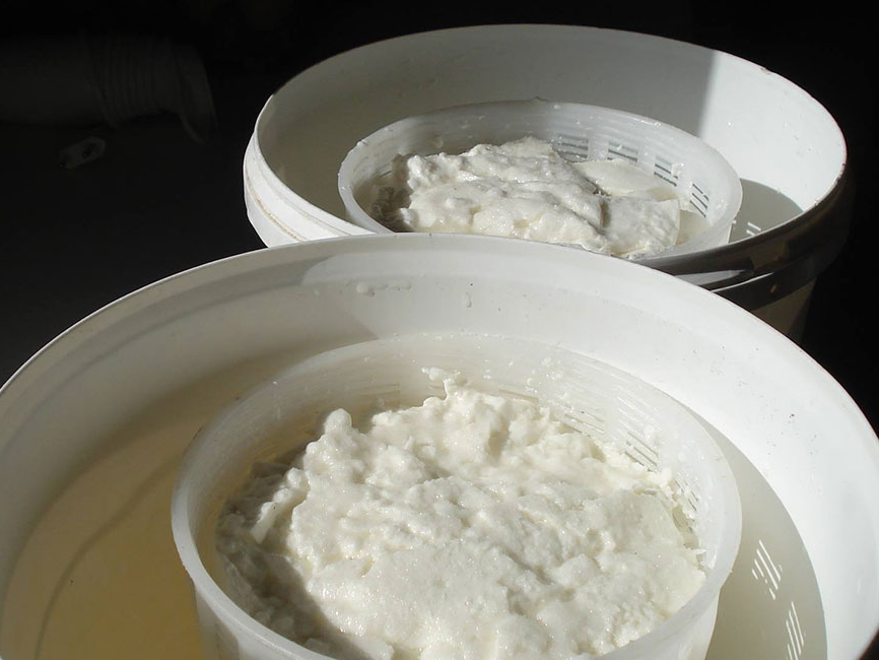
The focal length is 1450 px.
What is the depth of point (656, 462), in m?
0.552
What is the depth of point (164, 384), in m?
0.554
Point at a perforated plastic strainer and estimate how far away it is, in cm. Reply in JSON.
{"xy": [568, 141], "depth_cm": 75.1}
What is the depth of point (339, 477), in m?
0.543
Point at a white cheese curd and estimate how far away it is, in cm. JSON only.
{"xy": [535, 199], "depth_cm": 65.9}
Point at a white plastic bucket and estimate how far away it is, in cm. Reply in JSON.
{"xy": [595, 76], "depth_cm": 77.8}
